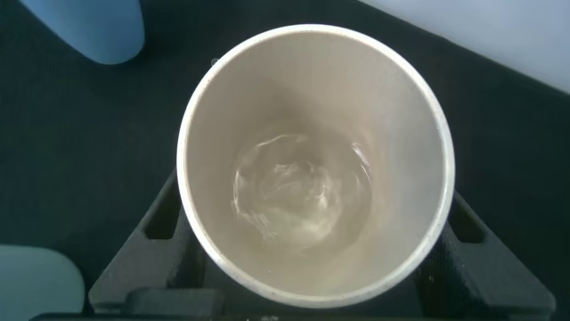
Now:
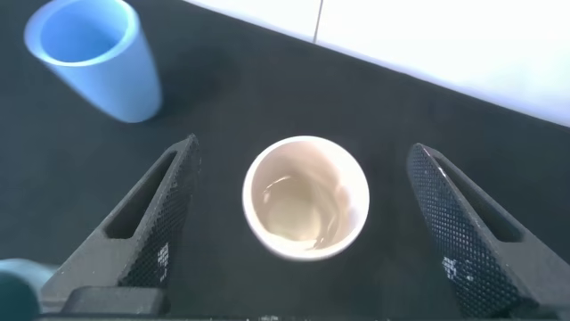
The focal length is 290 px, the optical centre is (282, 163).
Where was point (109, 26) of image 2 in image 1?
out of view
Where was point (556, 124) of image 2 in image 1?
out of view
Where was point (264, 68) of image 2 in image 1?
[274, 14]
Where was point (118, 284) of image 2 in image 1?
on the gripper
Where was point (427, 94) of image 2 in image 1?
[464, 65]
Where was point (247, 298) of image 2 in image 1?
[234, 292]
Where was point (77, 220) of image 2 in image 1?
[25, 181]
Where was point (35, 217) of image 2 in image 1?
out of view
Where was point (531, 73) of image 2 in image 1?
out of view
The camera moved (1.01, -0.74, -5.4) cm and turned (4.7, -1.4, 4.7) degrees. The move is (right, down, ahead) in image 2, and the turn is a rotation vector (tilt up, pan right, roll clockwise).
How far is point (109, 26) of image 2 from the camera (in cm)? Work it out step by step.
Same point in image 1: out of view, so can't triangulate
Estimated depth ≈ 27.0 cm
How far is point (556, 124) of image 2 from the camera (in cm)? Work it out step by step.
Same point in image 1: out of view, so can't triangulate
Estimated depth ≈ 34.3 cm
